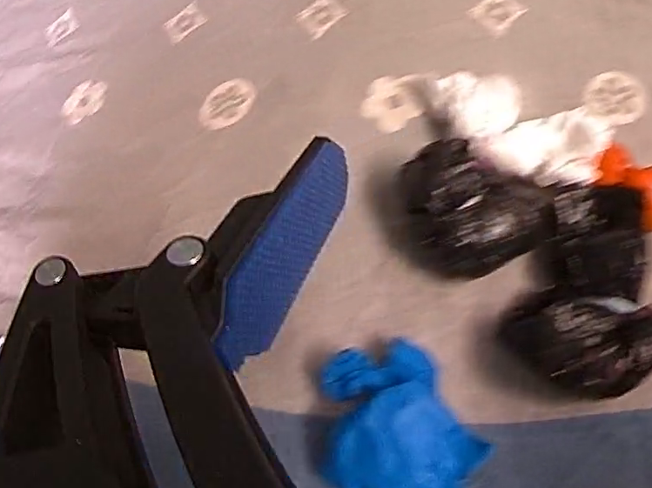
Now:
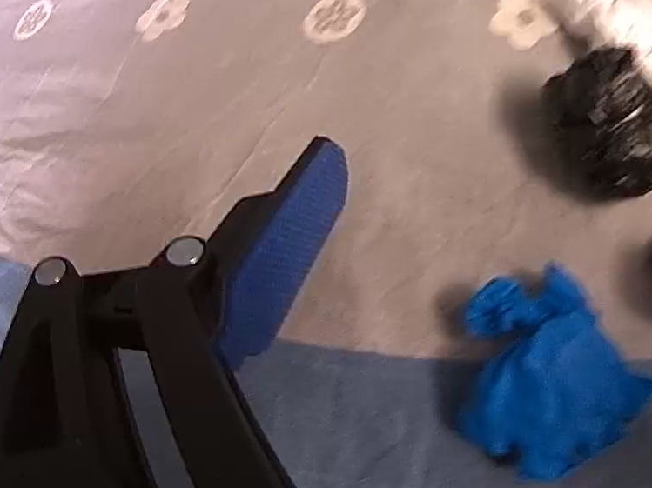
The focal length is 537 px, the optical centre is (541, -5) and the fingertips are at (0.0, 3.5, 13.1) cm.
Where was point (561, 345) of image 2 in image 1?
[398, 409]
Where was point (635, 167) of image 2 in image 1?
[471, 252]
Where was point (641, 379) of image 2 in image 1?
[475, 442]
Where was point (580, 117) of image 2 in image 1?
[419, 207]
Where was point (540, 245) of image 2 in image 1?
[396, 318]
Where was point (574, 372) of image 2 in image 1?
[410, 433]
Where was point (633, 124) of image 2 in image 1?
[467, 213]
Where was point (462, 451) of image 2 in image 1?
out of view
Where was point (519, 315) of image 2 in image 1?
[366, 381]
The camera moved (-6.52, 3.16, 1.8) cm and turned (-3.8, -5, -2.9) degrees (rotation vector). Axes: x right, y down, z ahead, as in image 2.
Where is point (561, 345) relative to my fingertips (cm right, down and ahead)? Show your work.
In image 1: (398, 409)
Lens distortion: too large to triangulate
Depth ≈ 17.8 cm
Right of the camera ≈ 0.8 cm
Down from the camera ≈ 13.7 cm
From the fingertips = (right, down, depth) - fingertips = (0.8, 13.7, 17.8) - (0.0, 3.5, 13.1) = (0.8, 10.2, 4.7) cm
If I closed now, would that point be between the fingertips? no
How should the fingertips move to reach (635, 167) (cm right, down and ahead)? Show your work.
In image 1: (471, 252)
Lens distortion: too large to triangulate
Depth ≈ 24.8 cm
Right of the camera ≈ 4.6 cm
Down from the camera ≈ 8.3 cm
From the fingertips = (right, down, depth) - fingertips = (4.6, 8.3, 24.8) - (0.0, 3.5, 13.1) = (4.6, 4.8, 11.7) cm
If I closed now, would that point be between the fingertips? no
